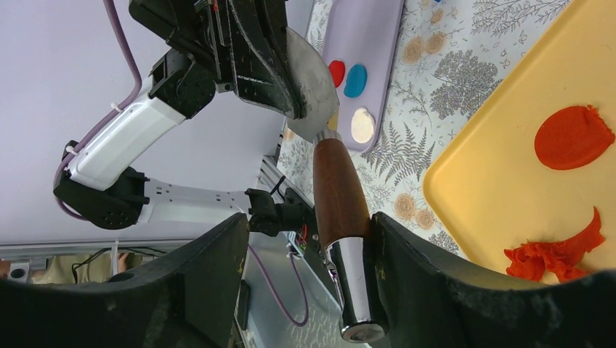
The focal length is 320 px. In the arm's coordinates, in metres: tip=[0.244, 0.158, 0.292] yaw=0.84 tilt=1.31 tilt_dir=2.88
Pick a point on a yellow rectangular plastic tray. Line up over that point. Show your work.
Yellow rectangular plastic tray: at (503, 201)
Spot straight below the gripper: (574, 221)
Offset right in the picture ≈ -0.061 m
Offset up in the picture ≈ 0.025 m
Picture right, in the arm's axes = (cos(yaw), sin(yaw)) = (cos(0.84), sin(0.84)) = (0.667, 0.745)
Picture up, in the arm's axes = (-sin(yaw), cos(yaw)) = (-0.745, 0.667)
Move = offset right × picture right + offset up × picture up = -0.061 × (0.667, 0.745) + 0.025 × (-0.745, 0.667) = (-0.059, -0.029) m
New position = tip + move = (0.244, 0.158) + (-0.059, -0.029) = (0.185, 0.129) m
Distance to move = √((-0.059)² + (-0.029)²) = 0.066 m
Lined up already (within 0.02 m)? 0.066 ≥ 0.02, so no
